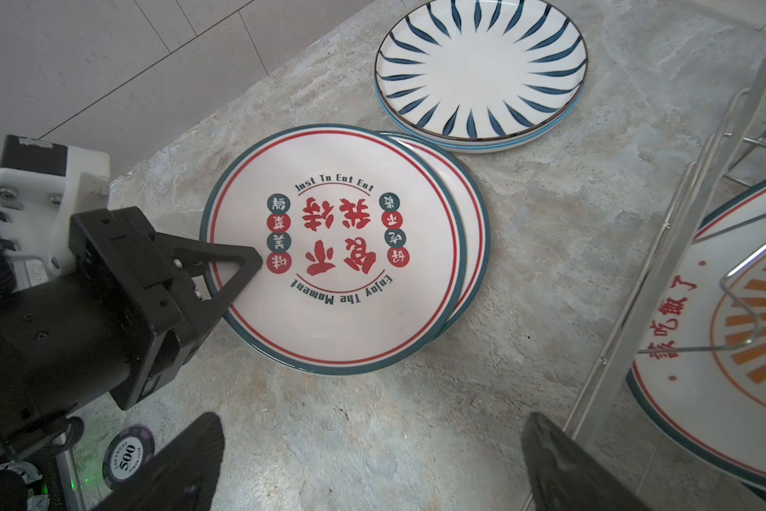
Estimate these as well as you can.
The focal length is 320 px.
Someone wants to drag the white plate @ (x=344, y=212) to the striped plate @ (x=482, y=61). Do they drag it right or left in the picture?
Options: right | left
right

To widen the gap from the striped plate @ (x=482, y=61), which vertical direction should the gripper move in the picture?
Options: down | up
down

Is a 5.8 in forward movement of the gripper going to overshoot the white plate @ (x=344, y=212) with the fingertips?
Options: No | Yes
No

